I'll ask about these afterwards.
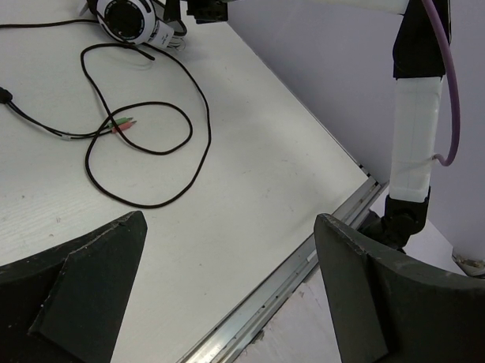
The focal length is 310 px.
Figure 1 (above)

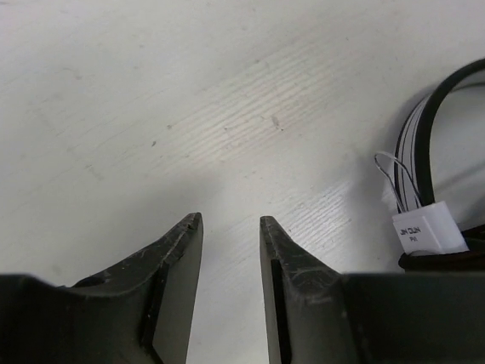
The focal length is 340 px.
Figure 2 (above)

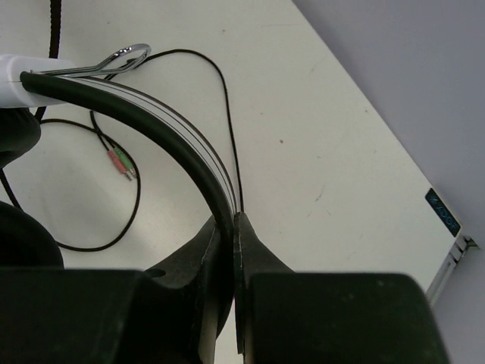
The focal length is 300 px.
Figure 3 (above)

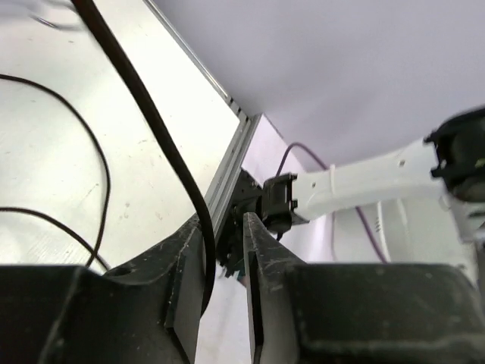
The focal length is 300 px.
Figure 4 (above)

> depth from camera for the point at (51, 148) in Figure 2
21.3 centimetres.
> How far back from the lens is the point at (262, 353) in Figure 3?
2.9 centimetres.
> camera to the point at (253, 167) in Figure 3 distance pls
46.7 centimetres.
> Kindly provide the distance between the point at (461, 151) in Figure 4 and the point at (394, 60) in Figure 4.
30.6 centimetres.
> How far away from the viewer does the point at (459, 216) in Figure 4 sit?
71.8 centimetres.
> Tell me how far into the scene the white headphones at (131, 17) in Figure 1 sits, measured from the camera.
52.8 centimetres.
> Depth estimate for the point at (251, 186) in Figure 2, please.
22.9 centimetres.
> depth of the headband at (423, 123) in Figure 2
20.6 centimetres.
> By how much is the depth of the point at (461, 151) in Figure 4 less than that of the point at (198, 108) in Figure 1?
26.7 centimetres.
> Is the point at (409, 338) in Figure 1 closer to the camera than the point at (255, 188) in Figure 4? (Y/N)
Y.
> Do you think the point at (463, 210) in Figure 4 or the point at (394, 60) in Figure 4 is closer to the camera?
The point at (394, 60) in Figure 4.
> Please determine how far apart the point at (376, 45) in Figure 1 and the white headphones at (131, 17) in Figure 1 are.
54.8 centimetres.
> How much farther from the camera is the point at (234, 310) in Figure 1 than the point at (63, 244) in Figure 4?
5.8 centimetres.
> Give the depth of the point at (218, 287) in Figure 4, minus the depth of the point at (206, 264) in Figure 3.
40.7 centimetres.
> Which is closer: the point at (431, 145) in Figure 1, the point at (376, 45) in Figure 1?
The point at (431, 145) in Figure 1.
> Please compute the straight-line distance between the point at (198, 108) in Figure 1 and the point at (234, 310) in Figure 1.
37.0 centimetres.
